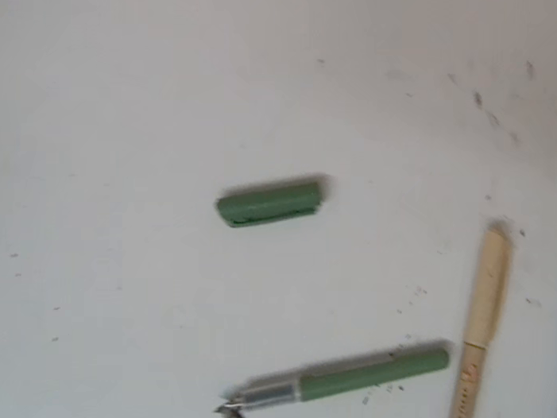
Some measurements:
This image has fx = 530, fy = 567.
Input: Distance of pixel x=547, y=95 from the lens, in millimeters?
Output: Approximately 299 millimeters
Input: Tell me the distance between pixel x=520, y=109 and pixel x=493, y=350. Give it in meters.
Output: Approximately 0.131 meters
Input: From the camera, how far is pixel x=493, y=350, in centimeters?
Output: Approximately 28.5 centimeters
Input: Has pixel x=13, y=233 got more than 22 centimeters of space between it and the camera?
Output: Yes
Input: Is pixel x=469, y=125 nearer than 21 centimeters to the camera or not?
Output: No
